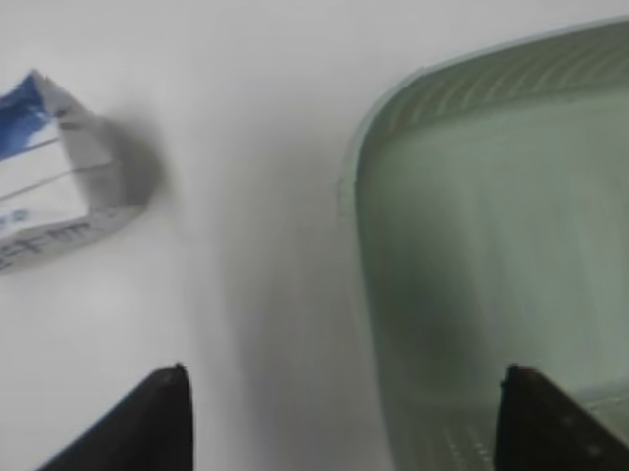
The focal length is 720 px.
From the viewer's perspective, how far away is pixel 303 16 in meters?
0.289

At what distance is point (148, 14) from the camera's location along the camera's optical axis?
0.281 meters

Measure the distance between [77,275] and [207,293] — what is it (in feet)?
0.161

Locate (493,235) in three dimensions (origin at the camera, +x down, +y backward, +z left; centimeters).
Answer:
(0.0, -29.8, -7.4)

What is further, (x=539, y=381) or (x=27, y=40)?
(x=27, y=40)

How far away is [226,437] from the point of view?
28.7 cm

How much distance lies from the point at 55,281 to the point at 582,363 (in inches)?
8.44

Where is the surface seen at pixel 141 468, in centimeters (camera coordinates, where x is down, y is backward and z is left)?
(2.9, -9.3, 2.2)

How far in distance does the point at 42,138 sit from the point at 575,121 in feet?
0.701

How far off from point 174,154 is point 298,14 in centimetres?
7.4

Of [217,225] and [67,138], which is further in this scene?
[217,225]

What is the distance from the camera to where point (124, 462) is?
88 mm

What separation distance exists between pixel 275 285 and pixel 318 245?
0.023 meters

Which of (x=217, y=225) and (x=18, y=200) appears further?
(x=217, y=225)

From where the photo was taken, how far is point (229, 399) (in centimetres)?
28.7

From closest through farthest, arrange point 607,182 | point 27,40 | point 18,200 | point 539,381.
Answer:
1. point 539,381
2. point 18,200
3. point 27,40
4. point 607,182

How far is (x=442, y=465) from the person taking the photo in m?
0.282

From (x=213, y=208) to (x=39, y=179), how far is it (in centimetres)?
10.9

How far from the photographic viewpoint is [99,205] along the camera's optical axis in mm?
196

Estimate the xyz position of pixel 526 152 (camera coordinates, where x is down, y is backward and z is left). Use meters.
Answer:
(-0.034, -0.298, -0.087)

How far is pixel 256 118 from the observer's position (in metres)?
0.287

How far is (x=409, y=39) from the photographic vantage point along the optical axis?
0.294 metres

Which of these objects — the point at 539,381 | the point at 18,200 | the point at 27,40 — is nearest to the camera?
the point at 539,381
